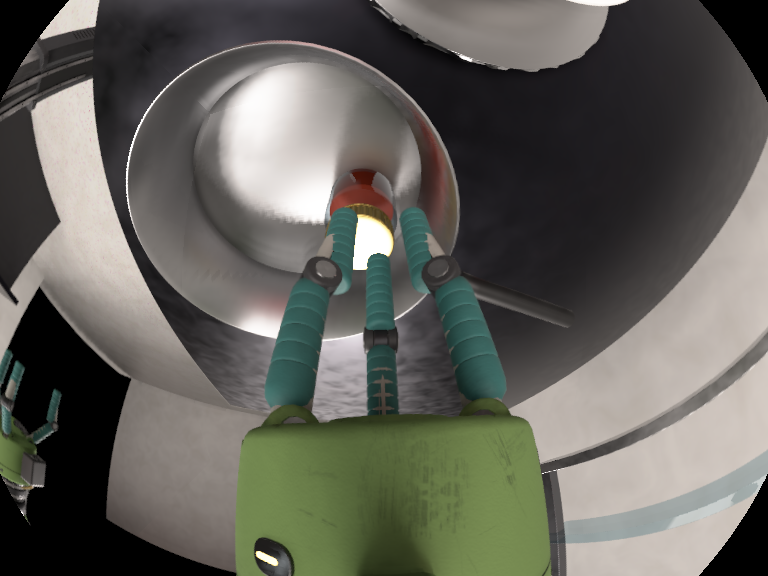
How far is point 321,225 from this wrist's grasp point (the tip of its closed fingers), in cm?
19.7

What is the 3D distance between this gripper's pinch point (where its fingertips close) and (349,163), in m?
0.163

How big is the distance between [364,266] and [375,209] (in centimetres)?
5.4

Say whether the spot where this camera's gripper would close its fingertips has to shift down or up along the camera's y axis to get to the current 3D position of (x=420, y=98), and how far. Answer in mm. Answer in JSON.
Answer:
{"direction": "up", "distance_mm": 161}

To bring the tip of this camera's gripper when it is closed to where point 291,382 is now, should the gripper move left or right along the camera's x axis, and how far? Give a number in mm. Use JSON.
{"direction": "left", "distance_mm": 21}

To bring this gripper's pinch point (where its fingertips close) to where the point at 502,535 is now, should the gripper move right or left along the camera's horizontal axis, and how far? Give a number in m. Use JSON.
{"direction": "right", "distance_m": 0.021}

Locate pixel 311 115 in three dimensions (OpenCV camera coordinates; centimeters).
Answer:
(-7.0, -16.6, 20.2)

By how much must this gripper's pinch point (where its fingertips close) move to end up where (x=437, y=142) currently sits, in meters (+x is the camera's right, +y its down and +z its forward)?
(0.035, -0.068, 0.009)

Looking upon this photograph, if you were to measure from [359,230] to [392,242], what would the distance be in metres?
0.030

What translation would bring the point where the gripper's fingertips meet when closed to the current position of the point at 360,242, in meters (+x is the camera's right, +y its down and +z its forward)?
(-0.017, -0.017, 0.085)

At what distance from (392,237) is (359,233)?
2.7 centimetres

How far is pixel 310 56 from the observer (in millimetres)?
124

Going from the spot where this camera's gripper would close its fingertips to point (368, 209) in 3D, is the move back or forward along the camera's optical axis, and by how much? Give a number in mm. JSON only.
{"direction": "forward", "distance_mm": 73}

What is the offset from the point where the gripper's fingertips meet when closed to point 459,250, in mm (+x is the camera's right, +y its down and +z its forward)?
(108, -32, 218)

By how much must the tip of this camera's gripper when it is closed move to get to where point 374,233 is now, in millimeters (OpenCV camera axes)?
(-5, -24, 78)

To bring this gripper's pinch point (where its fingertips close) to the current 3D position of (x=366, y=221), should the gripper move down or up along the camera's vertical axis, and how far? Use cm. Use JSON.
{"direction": "up", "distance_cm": 3.1}

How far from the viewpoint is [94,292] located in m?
1.691

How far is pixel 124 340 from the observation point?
2.531 m

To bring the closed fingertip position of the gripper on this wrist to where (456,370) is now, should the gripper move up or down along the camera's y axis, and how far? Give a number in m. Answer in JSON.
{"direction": "down", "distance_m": 0.044}

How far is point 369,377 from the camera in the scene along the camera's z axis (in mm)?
109
